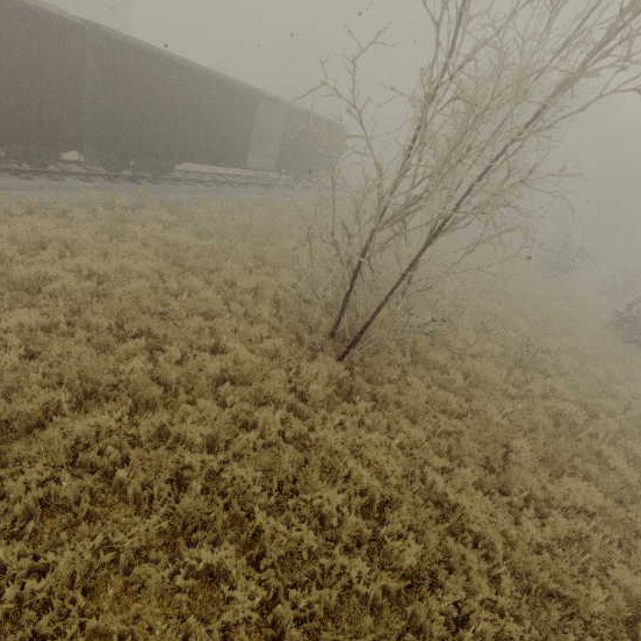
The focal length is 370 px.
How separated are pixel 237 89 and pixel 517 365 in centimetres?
1655

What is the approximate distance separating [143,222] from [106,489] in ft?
34.5

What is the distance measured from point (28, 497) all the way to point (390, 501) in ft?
16.1

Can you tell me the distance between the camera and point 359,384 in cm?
816

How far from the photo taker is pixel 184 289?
9.84 metres

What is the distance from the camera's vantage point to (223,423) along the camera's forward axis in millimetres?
5905

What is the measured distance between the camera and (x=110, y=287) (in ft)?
28.0

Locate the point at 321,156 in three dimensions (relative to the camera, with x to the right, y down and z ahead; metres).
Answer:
(0.02, -11.61, 26.17)

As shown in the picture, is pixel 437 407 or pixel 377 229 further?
pixel 437 407

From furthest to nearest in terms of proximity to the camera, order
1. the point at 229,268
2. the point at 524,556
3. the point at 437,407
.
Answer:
the point at 229,268 → the point at 437,407 → the point at 524,556

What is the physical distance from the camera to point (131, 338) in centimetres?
761

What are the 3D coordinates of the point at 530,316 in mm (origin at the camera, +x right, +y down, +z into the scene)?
(9347, -186, 16918)

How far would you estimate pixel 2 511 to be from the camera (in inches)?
155

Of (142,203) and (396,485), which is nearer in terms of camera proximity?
(396,485)

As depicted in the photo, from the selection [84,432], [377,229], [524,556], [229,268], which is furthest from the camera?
[229,268]

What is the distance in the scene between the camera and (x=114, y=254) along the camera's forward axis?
999cm

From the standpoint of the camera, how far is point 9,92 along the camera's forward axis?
10226 millimetres

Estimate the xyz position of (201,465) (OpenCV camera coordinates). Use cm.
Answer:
(-171, 207, 529)

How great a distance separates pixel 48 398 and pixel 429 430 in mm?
6863

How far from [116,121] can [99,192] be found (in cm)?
259

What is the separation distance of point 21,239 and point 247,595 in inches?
372

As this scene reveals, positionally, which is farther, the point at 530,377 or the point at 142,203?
the point at 142,203
